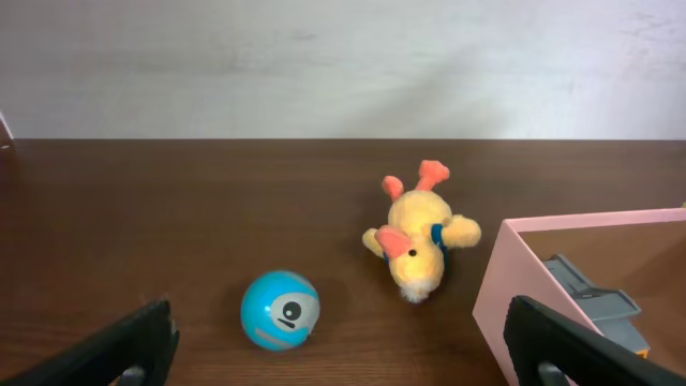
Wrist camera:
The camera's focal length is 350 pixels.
- How far is it from the yellow plush duck at [424, 231] over to the blue ball at [280, 307]?
(a) 316 mm (b) 154 mm (c) 75 mm (d) 649 mm
- b
- Before I do anything, I need to know how wide the blue ball at [280, 307] is.
(a) 55 mm (b) 86 mm (c) 35 mm
- a
- please estimate depth for the blue ball at [280, 307]
(a) 425 mm (b) 135 mm (c) 240 mm
- c
